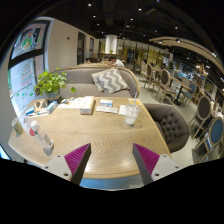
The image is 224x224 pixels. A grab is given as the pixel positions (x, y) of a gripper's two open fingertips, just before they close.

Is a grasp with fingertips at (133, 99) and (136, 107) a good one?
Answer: Yes

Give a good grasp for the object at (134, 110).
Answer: [[131, 100], [138, 101]]

